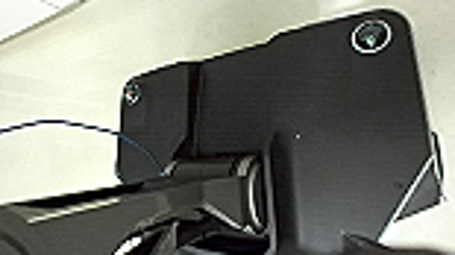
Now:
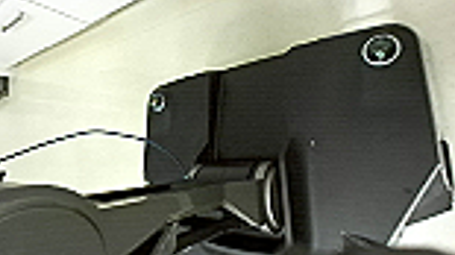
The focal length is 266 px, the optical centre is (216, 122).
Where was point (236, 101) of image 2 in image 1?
[217, 91]
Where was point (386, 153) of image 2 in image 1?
[376, 146]
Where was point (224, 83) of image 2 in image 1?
[204, 73]
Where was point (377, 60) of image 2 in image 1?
[367, 46]
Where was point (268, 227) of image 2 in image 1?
[251, 227]
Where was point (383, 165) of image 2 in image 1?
[372, 159]
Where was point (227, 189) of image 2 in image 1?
[206, 187]
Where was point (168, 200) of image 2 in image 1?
[135, 205]
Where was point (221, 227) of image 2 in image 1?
[201, 230]
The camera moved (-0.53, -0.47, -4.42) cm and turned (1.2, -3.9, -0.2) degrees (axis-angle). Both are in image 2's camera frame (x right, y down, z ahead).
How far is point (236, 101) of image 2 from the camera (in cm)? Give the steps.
Match in image 1: (217, 91)
Lens distortion: small
Without the rotation = (217, 91) rotated by (-1.2, 3.9, 0.2) degrees = (235, 97)
Disparity in y = 97 - 101 = -4 px, too small to triangulate
Estimated depth ~ 65.0 cm
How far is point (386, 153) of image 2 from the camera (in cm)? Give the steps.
Match in image 1: (376, 146)
Lens distortion: small
Without the rotation = (376, 146) rotated by (-1.2, 3.9, 0.2) degrees = (402, 153)
Disparity in x = 402 - 386 = 16 px
Pixels from centre = 402 - 216 = 186 px
Depth = (focal length * move right - pixels from centre * move ahead) / disparity = (266 * (-0.53) - 186 * (-4.42)) / 16 = (-140.98 - (-822.12)) / 16 = 681.14 / 16 = 42.6 cm
